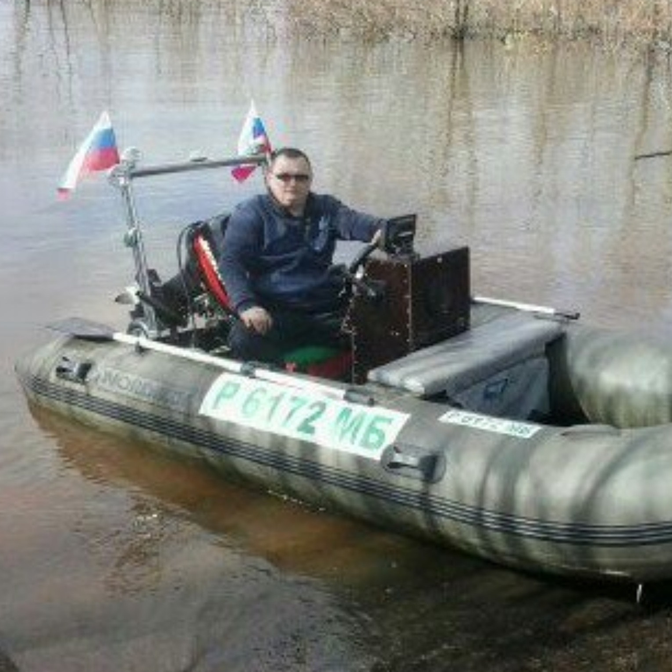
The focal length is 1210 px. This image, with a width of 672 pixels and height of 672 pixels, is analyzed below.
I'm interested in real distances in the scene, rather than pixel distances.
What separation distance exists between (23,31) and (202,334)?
20.1m

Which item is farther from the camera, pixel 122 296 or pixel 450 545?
pixel 122 296

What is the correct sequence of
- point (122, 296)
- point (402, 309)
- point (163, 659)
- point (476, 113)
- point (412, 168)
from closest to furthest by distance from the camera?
point (163, 659), point (402, 309), point (122, 296), point (412, 168), point (476, 113)

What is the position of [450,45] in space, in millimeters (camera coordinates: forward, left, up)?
(25052, -2377, 6016)

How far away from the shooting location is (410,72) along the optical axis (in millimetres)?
20580

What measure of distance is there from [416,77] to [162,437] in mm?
15300

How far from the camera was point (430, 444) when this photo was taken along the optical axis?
4460mm

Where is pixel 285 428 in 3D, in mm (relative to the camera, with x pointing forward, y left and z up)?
(4844, 201, -371)

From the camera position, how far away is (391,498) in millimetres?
4536

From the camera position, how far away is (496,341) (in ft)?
16.9

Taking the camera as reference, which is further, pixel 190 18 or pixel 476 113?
pixel 190 18

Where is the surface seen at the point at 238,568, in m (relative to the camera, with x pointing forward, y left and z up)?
(4.60, 0.37, -0.88)

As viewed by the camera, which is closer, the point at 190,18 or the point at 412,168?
the point at 412,168

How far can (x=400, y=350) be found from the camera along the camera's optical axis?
17.0 feet

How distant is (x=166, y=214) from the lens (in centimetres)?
1016

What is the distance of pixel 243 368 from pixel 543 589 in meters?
1.55

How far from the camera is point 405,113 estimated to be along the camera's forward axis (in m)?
15.8

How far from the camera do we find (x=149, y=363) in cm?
554

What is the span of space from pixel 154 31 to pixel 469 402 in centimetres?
2128

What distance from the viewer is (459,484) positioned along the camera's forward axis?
4.36m

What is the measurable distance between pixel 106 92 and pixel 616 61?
10.2 m

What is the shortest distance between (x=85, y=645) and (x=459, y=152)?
9.73 meters

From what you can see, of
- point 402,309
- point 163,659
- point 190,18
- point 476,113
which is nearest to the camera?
point 163,659
